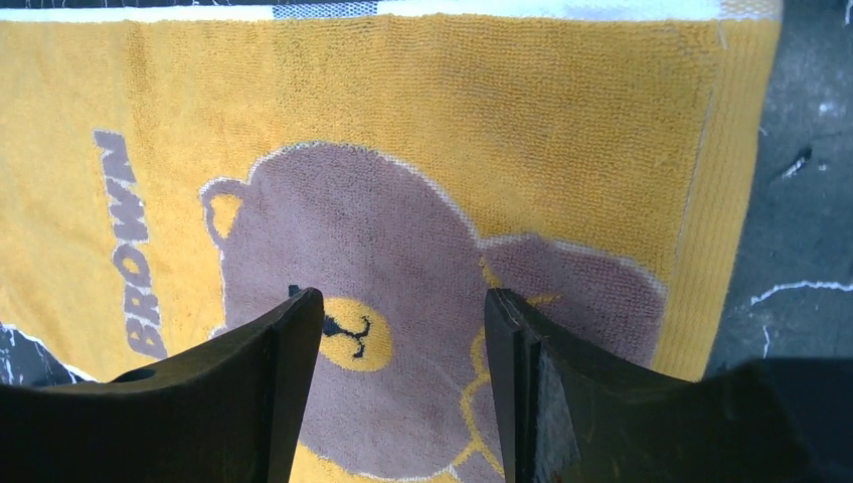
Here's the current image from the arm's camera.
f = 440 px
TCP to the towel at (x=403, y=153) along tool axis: 4.2 cm.
